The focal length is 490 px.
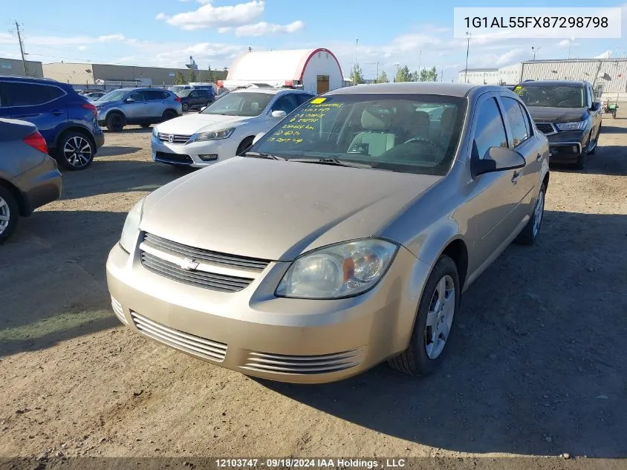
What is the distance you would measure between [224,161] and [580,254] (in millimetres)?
3751

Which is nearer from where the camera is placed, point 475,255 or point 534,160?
point 475,255

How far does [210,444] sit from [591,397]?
2.11 m

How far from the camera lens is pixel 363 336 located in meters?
2.25

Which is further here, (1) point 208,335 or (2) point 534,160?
(2) point 534,160

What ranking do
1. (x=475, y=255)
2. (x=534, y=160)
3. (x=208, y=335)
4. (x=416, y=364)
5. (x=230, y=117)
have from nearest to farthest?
(x=208, y=335) → (x=416, y=364) → (x=475, y=255) → (x=534, y=160) → (x=230, y=117)

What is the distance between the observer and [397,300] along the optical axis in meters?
2.34

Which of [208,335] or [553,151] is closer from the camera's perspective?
[208,335]

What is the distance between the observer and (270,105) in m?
9.37

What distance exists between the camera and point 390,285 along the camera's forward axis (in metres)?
2.30

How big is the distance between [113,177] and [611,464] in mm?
8674

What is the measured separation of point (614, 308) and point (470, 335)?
1.33m

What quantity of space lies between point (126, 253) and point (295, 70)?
24.3 metres

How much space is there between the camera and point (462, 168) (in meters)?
3.09

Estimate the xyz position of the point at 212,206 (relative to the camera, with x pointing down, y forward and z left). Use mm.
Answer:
(-156, 2676, 554)

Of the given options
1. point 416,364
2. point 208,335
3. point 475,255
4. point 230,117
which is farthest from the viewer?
point 230,117

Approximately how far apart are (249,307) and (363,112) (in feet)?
7.00

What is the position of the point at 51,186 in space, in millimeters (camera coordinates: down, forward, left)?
(-544, 5475, 2948)

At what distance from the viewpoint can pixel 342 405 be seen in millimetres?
2680

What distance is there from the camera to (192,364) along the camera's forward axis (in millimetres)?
3024

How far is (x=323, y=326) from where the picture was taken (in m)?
2.14

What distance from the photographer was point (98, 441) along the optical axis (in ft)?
7.81

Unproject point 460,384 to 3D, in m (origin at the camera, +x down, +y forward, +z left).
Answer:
(0.88, 2.85, -0.86)
